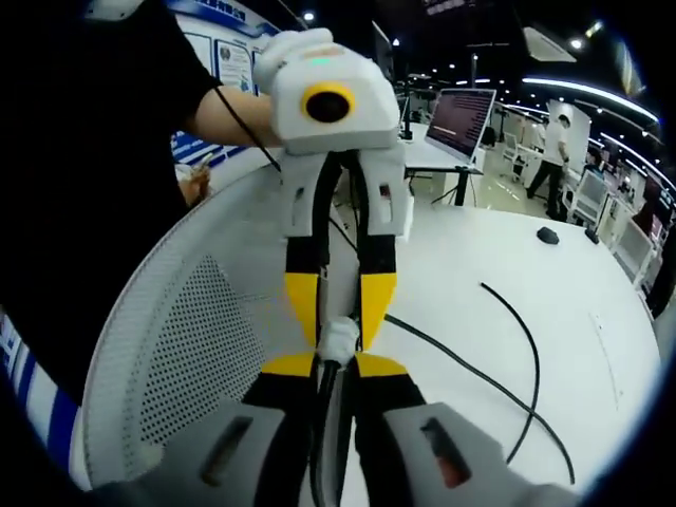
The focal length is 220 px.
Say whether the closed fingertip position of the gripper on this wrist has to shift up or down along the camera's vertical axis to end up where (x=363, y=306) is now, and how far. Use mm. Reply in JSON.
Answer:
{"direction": "up", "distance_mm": 34}

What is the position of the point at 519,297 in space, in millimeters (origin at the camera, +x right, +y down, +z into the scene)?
(362, 83, 328)

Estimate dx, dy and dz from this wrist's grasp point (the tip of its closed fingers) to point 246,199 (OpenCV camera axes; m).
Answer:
(-0.103, -0.123, 0.098)

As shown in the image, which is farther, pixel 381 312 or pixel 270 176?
pixel 270 176

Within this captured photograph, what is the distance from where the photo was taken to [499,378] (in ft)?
0.721

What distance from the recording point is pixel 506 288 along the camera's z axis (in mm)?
351

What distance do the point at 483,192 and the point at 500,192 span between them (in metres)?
0.462

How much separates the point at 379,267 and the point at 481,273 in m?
0.387

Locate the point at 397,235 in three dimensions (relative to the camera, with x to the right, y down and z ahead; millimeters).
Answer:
(34, -12, 123)

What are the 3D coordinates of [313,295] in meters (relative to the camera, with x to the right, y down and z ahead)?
(-0.014, 0.022, 0.123)

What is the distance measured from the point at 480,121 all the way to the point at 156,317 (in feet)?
2.401

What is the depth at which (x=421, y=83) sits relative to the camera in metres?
4.288

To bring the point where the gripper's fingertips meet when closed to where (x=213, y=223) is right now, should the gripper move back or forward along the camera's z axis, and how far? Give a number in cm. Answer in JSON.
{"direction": "forward", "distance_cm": 5.1}

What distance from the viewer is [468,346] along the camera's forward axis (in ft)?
0.892

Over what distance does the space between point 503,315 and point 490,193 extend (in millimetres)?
3513

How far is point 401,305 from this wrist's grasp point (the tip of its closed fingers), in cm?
24.5

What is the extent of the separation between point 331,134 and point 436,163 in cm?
52.3

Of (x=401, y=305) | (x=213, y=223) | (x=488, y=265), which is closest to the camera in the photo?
(x=213, y=223)

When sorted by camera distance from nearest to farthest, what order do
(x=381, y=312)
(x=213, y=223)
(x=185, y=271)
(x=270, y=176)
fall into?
(x=381, y=312) < (x=185, y=271) < (x=213, y=223) < (x=270, y=176)

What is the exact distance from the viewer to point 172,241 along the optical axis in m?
0.133

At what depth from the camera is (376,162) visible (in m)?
0.130

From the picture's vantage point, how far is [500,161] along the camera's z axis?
3.719 meters

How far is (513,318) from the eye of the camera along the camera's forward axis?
0.295 meters

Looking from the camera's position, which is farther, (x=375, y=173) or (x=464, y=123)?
(x=464, y=123)

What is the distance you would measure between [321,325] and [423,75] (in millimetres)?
6619

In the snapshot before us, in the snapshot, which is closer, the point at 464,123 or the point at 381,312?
the point at 381,312

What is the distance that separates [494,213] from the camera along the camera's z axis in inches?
23.38
